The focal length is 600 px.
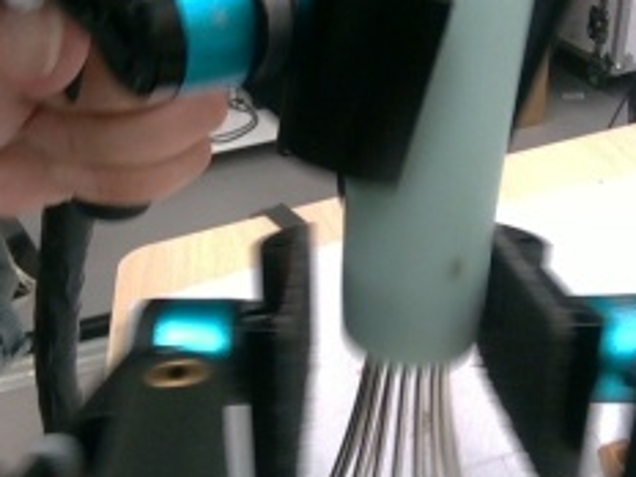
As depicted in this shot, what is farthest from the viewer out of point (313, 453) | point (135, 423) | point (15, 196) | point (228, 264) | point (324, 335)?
point (228, 264)

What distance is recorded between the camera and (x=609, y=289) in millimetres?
366

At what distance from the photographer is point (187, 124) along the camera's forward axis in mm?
153

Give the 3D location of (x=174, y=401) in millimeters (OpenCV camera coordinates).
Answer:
(-15, 17, 61)

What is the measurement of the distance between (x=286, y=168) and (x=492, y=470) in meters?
1.752

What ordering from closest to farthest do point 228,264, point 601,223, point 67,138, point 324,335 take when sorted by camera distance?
1. point 67,138
2. point 324,335
3. point 601,223
4. point 228,264

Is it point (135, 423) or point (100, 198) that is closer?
point (135, 423)

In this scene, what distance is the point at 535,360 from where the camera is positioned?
7.4 centimetres

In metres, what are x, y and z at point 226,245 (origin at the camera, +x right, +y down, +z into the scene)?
(-0.076, 0.006, 0.498)

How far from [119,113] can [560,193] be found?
0.395 m

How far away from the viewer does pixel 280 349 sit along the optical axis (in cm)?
7.3

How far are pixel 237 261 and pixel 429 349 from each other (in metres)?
0.394

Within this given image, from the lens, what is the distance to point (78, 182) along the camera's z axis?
0.530 ft

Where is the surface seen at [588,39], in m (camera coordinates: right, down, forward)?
(0.931, -0.685, 2.033)

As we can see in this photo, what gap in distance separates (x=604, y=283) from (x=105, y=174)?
12.69 inches

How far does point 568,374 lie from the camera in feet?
0.231

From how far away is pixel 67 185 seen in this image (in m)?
0.165

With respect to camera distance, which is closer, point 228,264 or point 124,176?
point 124,176

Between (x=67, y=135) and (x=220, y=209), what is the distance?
66.83 inches

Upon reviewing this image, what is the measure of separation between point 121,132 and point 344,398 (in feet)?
0.743

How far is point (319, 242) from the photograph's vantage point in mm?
471

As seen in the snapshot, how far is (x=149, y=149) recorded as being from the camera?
0.152 metres

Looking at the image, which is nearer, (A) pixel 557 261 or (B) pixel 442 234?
(B) pixel 442 234
